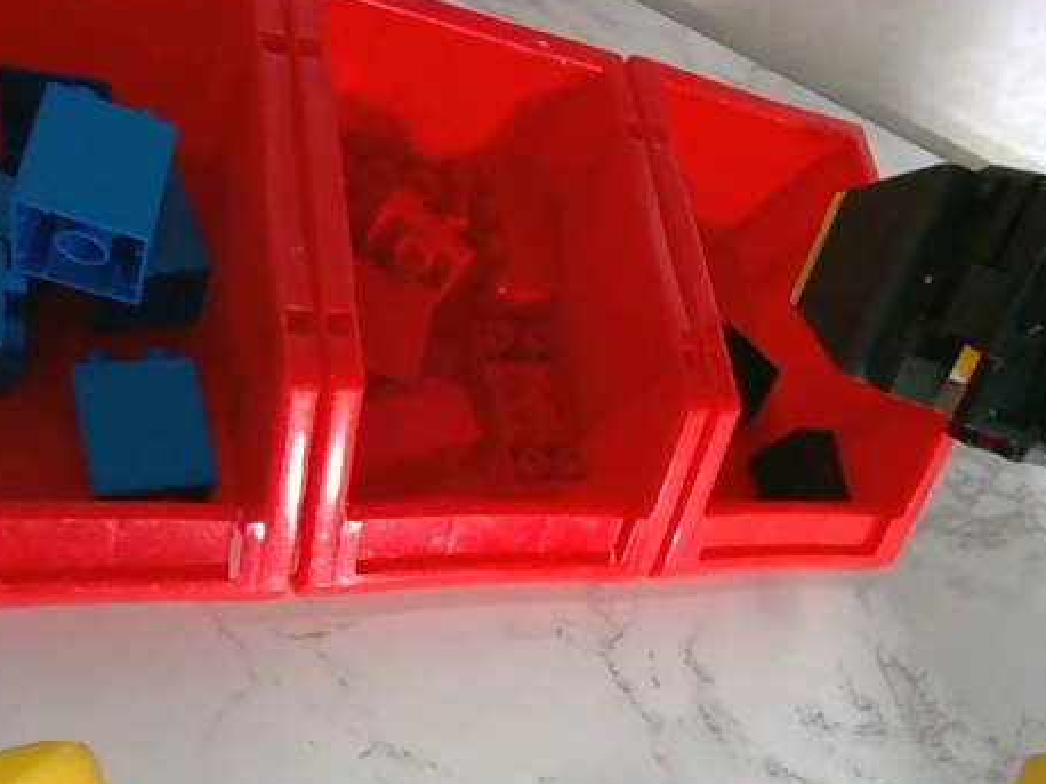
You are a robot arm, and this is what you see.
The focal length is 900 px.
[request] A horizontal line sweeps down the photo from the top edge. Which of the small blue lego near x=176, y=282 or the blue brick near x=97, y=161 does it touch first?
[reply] The blue brick
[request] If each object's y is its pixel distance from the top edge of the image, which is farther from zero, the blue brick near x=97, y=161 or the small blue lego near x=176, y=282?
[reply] The small blue lego
